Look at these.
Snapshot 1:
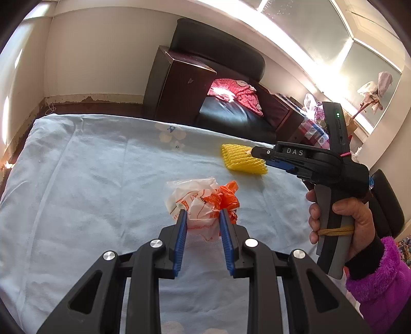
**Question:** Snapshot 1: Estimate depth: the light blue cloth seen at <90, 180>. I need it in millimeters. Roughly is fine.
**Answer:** 142

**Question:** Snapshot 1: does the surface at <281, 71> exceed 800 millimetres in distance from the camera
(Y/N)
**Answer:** Y

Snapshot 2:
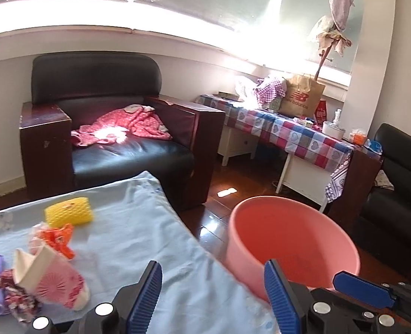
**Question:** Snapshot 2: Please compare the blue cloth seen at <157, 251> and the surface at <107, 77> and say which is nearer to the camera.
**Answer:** blue cloth seen at <157, 251>

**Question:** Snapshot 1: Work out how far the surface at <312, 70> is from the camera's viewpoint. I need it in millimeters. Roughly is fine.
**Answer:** 1274

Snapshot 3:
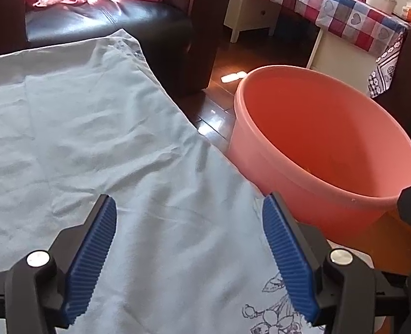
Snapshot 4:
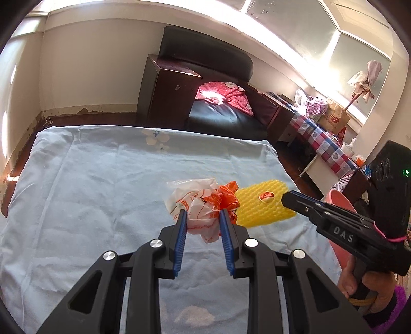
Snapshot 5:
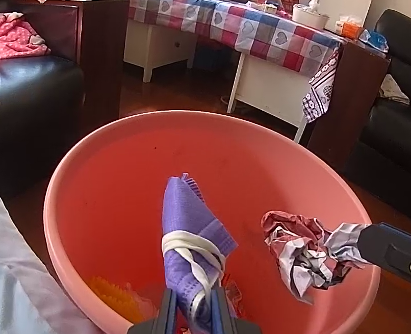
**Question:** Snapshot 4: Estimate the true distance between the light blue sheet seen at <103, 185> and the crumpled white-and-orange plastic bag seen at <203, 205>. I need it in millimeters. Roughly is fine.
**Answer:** 139

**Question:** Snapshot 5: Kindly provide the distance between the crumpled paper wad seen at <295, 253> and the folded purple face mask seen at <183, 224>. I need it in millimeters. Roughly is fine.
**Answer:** 63

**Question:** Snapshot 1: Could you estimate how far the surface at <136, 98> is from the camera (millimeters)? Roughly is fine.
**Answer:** 1129

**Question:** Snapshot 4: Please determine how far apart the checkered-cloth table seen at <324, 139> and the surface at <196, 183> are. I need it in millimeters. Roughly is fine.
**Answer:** 1549

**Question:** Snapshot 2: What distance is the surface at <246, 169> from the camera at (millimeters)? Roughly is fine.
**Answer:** 1929

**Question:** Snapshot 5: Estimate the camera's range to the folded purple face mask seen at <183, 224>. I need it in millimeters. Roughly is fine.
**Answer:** 144

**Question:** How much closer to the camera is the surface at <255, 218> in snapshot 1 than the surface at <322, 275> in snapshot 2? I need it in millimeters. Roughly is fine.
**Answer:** 156

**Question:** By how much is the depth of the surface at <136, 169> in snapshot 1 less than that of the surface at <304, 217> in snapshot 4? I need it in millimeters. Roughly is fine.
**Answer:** 84

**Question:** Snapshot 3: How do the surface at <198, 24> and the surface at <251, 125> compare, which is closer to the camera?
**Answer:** surface at <251, 125>

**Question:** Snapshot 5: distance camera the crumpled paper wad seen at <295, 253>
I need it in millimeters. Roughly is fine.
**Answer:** 158

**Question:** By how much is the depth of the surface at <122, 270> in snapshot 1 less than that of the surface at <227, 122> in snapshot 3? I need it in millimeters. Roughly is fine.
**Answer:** 1075

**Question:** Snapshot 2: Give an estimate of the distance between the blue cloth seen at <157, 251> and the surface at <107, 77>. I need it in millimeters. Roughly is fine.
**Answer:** 1174

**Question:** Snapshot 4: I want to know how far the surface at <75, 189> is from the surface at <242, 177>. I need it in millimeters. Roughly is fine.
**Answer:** 268

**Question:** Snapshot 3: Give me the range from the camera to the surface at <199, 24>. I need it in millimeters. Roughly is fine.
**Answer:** 970

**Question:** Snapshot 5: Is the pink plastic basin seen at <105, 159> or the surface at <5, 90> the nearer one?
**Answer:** pink plastic basin seen at <105, 159>

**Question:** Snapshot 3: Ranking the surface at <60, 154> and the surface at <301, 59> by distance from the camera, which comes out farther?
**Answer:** surface at <301, 59>

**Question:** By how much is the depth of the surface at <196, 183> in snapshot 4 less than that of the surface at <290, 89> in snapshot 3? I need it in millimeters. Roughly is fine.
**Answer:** 244

